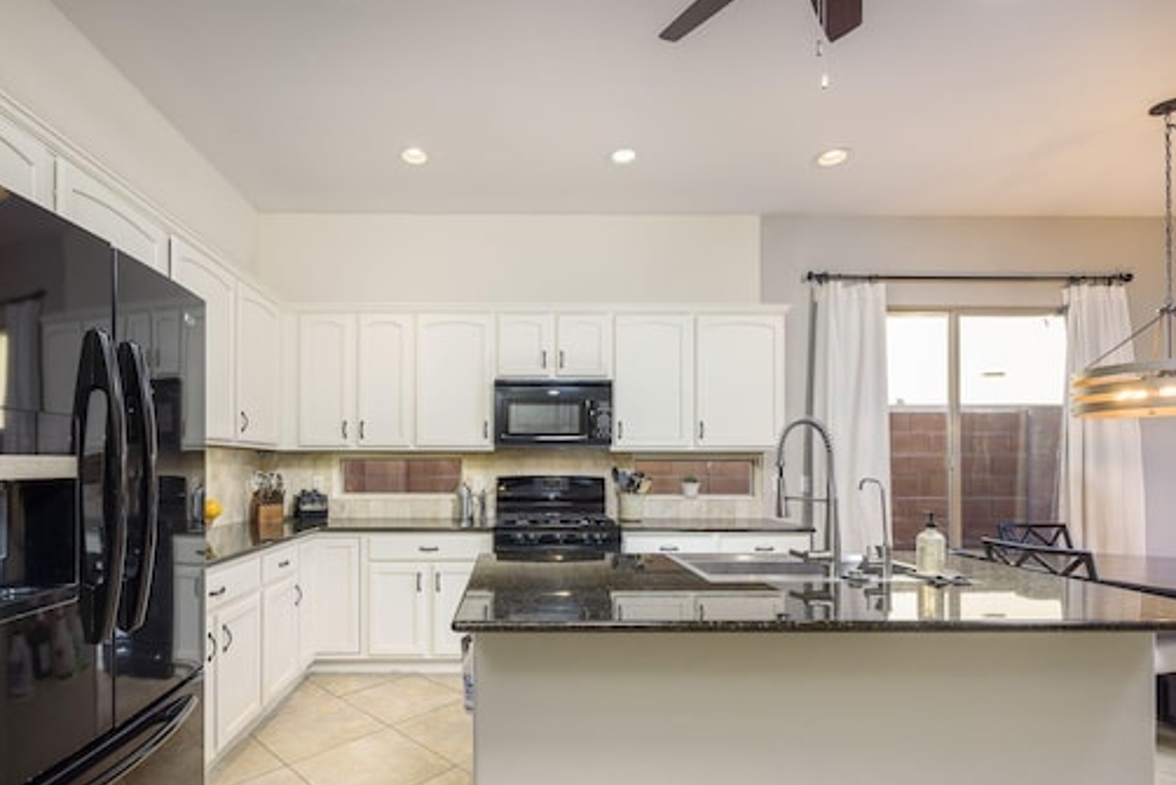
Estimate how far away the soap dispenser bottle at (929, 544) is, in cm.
172.9
